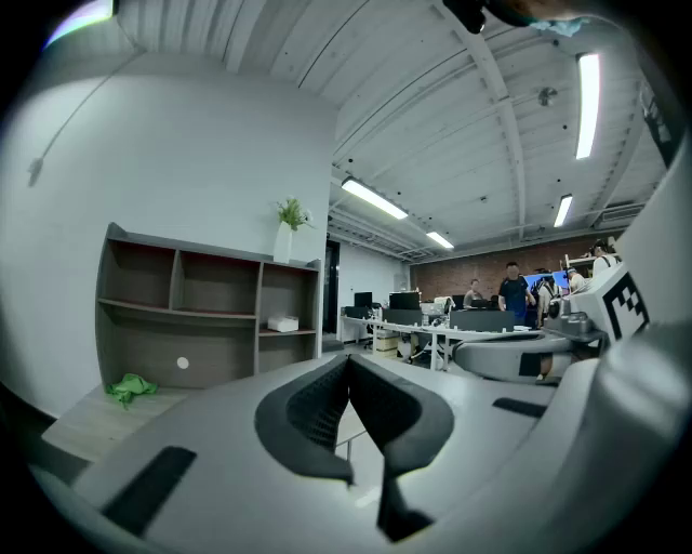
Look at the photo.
1. How far from the camera would you say pixel <333, 321> is, in meters? Tell me briefly.
It's about 3.89 m away.
2. How far does the camera sit from the pack seen at <284, 324>, in meters? Tell me briefly.
I'd say 0.61 m.
3. Can you tell me which is farther away, pixel <331, 335> or pixel <309, 269>? Tell me briefly.
Pixel <331, 335> is more distant.
4. What's the depth of pixel <427, 319> in this frame, in meters? Tell me briefly.
The depth is 2.25 m.
5. How much further from the camera does pixel <466, 206> appear to be than pixel <260, 327>, in meters? Tell me briefly.
By about 1.81 m.
